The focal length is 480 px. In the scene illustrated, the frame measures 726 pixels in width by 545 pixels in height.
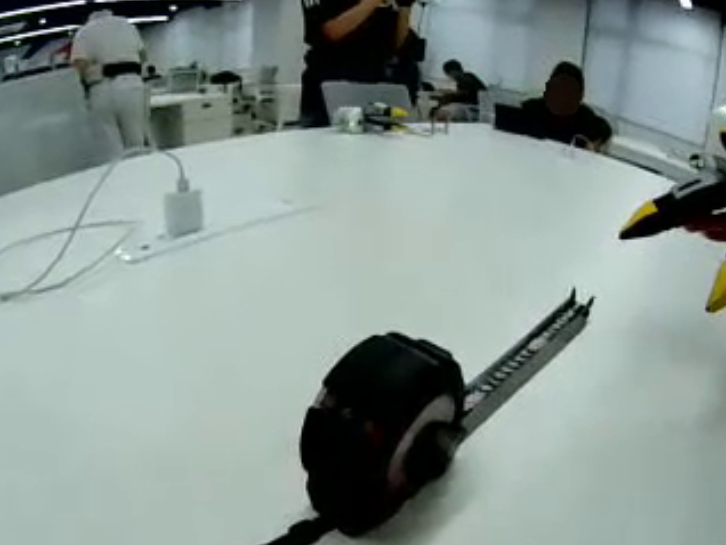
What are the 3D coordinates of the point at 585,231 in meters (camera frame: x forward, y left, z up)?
(0.713, -0.349, 0.079)

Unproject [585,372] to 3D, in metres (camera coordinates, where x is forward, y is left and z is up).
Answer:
(0.353, -0.179, -0.074)

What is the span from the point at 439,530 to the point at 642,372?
0.834ft

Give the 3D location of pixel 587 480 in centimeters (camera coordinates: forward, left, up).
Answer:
(24.8, -13.7, -11.8)

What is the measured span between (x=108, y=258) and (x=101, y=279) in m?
0.057

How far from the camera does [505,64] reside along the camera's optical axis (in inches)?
220.11

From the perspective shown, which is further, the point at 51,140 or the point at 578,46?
the point at 578,46

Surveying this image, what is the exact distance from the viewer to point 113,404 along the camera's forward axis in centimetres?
28.2

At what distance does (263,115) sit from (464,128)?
4009 millimetres

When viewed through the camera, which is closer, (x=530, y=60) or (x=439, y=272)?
(x=439, y=272)

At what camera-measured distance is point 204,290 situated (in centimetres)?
43.1

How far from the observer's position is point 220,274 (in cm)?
46.2

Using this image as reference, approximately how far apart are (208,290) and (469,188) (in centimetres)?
56.5

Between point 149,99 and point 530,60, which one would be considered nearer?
point 149,99

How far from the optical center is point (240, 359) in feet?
1.107

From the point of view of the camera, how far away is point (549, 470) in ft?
0.836

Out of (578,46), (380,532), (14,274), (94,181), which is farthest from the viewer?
(578,46)

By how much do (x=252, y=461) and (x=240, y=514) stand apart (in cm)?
3.8

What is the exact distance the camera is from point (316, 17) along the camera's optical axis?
59.71 inches

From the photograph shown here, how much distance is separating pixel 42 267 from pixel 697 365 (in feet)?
2.315

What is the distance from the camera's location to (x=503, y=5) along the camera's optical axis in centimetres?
537.7

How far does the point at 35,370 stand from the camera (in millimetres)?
308

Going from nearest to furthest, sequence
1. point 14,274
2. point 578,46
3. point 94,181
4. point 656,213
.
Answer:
point 656,213 < point 14,274 < point 94,181 < point 578,46
